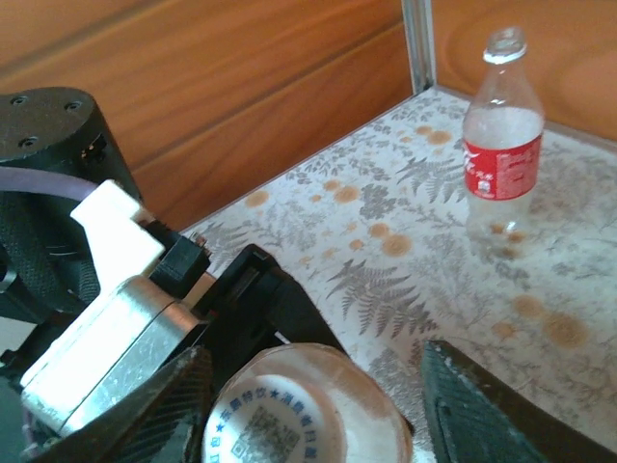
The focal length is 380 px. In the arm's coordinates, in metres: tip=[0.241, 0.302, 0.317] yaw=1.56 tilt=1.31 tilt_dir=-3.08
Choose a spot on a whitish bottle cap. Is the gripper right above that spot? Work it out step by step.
Whitish bottle cap: at (304, 409)
Where the gripper would land: (317, 360)
Error right in the image ~ -0.001 m
Error up in the image ~ -0.016 m
Image right, in the arm's axes = (cos(yaw), sin(yaw)) = (cos(1.56), sin(1.56)) = (0.011, 1.000)
Image up, in the arm's axes = (-sin(yaw), cos(yaw)) = (-1.000, 0.011)
Move = error right * image right + error up * image up = -0.001 * (0.011, 1.000) + (-0.016) * (-1.000, 0.011) = (0.016, -0.001) m
Goal = tip + move = (0.241, 0.302) + (0.016, -0.001) = (0.257, 0.301) m
Distance to move = sqrt(0.016**2 + (-0.001)**2) = 0.016 m
Lined up (within 0.02 m)? 0.016 < 0.02, so yes
